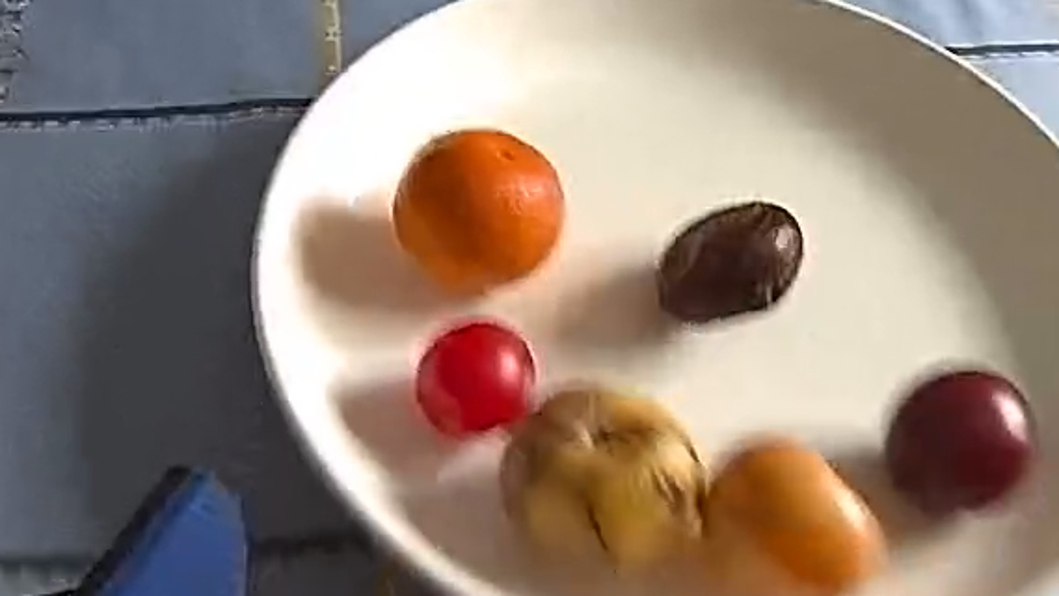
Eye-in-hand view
Using screen coordinates where y increases downward, is the dy needed to move a cursor from the red tomato at x=475, y=377 to the dark brown fruit at x=730, y=259 positive or negative? Negative.
With the photo rotated by two full turns, is the red tomato at x=475, y=377 to the right or left of the dark red plum? Left.
Scanning the photo from the right edge inward, does the dark red plum show up later than the dark brown fruit at x=730, y=259? No.
